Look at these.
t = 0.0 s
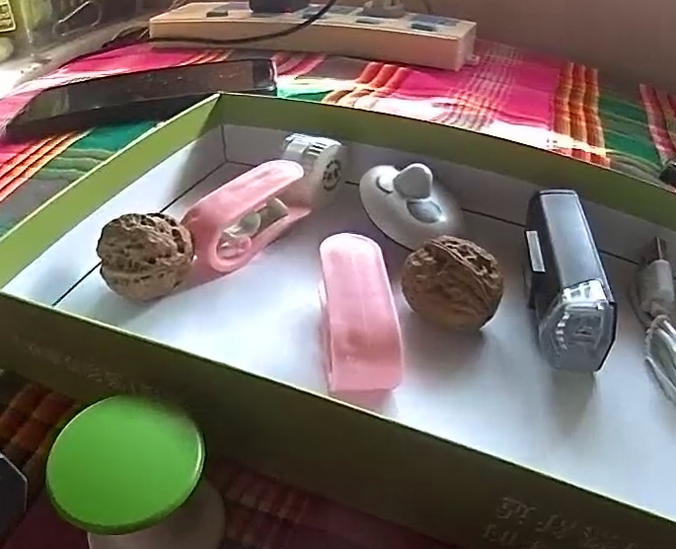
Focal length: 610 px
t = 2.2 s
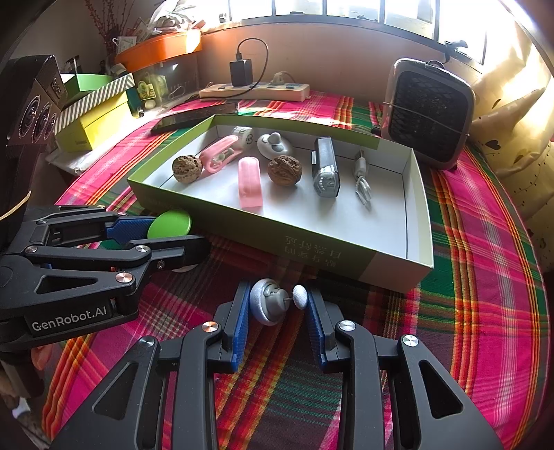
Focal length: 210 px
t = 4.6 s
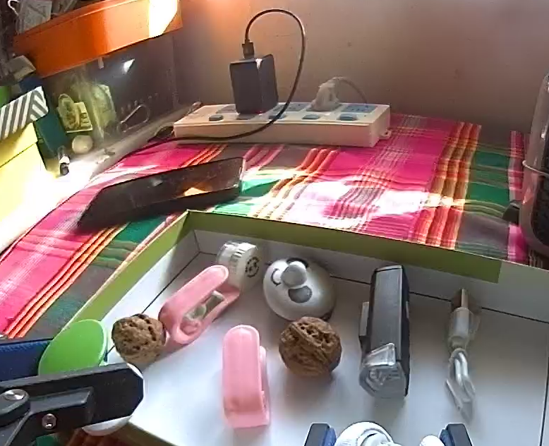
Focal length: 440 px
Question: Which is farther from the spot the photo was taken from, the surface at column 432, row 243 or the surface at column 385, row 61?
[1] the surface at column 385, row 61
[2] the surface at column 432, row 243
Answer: [1]

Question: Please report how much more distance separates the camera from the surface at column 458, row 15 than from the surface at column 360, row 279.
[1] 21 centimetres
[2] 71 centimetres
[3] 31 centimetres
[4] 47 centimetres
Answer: [1]

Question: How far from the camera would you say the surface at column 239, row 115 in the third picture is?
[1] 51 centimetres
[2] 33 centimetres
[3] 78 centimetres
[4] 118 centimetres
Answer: [1]

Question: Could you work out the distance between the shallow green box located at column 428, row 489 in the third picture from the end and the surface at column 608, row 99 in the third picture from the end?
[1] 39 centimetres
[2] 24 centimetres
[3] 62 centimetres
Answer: [1]

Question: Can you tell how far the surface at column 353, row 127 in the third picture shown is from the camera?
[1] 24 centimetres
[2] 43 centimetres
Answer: [2]

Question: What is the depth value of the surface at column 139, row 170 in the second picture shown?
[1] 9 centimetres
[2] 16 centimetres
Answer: [2]

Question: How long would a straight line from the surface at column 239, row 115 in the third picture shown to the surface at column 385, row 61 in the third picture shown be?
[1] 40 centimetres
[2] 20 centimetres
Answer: [2]

